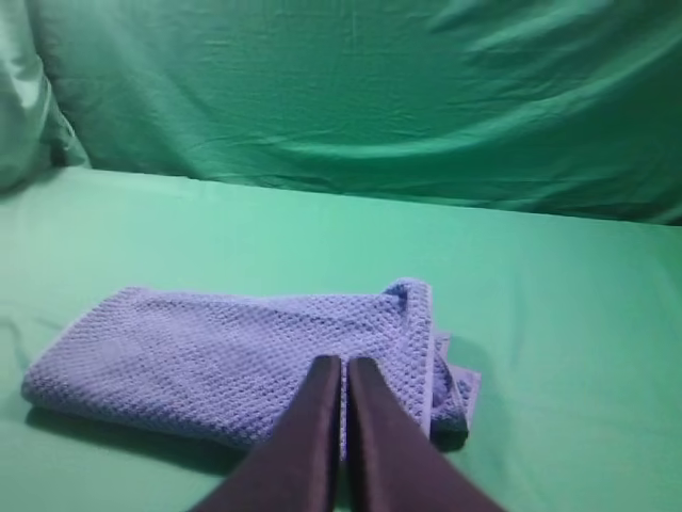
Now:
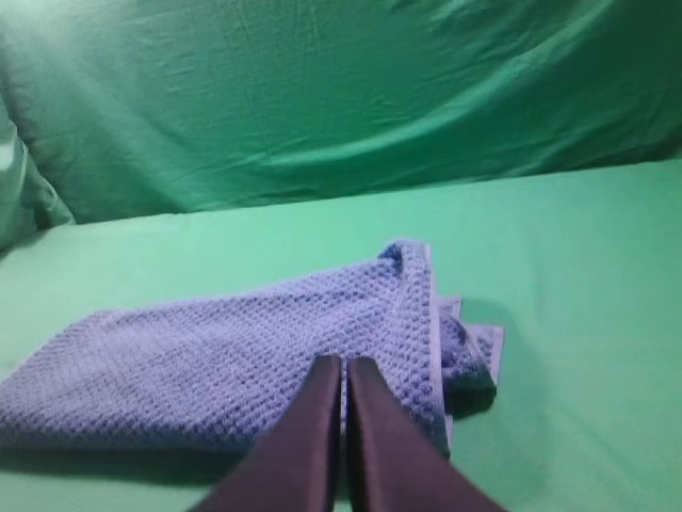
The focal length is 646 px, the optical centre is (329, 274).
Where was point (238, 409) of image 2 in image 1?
[260, 419]
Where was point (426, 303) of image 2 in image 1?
[424, 354]
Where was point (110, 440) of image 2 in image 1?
[147, 423]
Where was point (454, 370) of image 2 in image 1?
[438, 413]
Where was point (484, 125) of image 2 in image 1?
[493, 155]
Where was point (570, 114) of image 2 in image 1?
[571, 163]
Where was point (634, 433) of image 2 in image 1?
[571, 489]
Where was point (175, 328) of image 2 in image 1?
[202, 323]
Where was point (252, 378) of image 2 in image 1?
[272, 391]
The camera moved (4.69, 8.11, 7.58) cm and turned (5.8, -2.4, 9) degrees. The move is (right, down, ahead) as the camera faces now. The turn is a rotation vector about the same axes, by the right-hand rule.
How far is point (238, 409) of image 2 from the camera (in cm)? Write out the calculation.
In image 1: (260, 419)
Lens distortion: small
Without the rotation = (260, 419) rotated by (-5.8, 2.4, -9) degrees = (315, 496)
Shift in y = 496 - 409 = 87 px
Pixels from centre = 496 - 274 = 222 px
Depth = (focal length × move down - pixels from centre × move ahead) / shift = (646 × 8.11 - 222 × 7.58) / 87 = (5239.06 - 1682.76) / 87 = 3556.3 / 87 = 40.9 cm
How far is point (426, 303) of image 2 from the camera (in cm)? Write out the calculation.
In image 1: (424, 354)
Lens distortion: small
Without the rotation = (424, 354) rotated by (-5.8, 2.4, -9) degrees = (470, 404)
Shift in y = 404 - 303 = 101 px
Pixels from centre = 404 - 274 = 130 px
Depth = (focal length × move down - pixels from centre × move ahead) / shift = (646 × 8.11 - 130 × 7.58) / 101 = (5239.06 - 985.4) / 101 = 4253.66 / 101 = 42.1 cm
